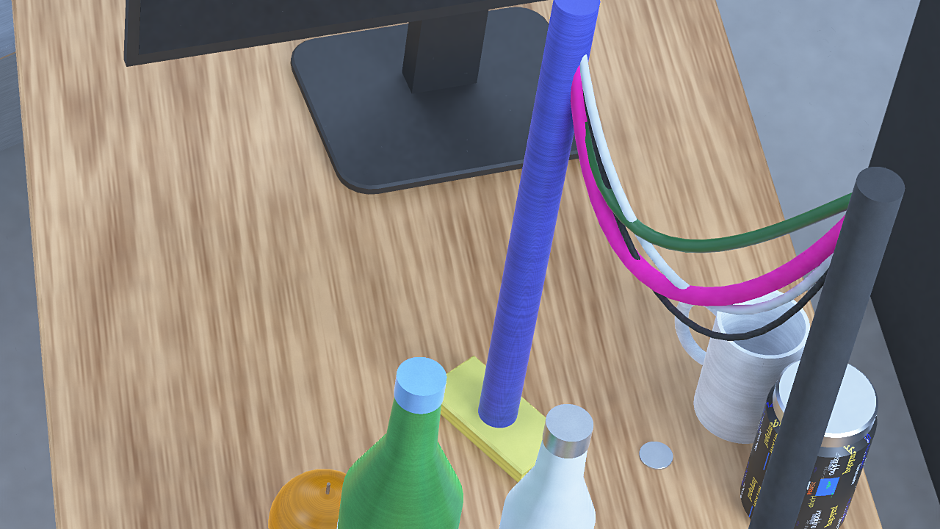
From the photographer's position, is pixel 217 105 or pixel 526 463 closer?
pixel 526 463

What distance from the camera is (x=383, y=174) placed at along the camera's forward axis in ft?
7.281

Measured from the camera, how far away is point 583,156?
6.011 feet

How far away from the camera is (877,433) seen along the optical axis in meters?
3.029

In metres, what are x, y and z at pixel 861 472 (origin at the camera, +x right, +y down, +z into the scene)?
(0.273, 0.145, 2.008)

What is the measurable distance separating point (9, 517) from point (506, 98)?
81.7 cm

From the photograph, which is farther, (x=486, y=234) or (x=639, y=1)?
(x=639, y=1)

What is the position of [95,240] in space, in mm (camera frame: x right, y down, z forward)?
(-280, -18, 2153)

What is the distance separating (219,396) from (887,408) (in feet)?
3.832

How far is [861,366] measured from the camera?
3088 mm

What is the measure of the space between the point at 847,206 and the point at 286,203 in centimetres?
64.3

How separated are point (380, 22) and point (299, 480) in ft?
1.364

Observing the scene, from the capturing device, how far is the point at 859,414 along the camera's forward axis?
1.961 m

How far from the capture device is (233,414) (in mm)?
2058

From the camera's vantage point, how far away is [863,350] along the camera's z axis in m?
3.104

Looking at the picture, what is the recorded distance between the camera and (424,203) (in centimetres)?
221.7

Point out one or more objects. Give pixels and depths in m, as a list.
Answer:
- monitor [380,80]: 2.288 m
- mug [742,366]: 2.034 m

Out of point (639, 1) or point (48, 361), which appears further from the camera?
point (639, 1)
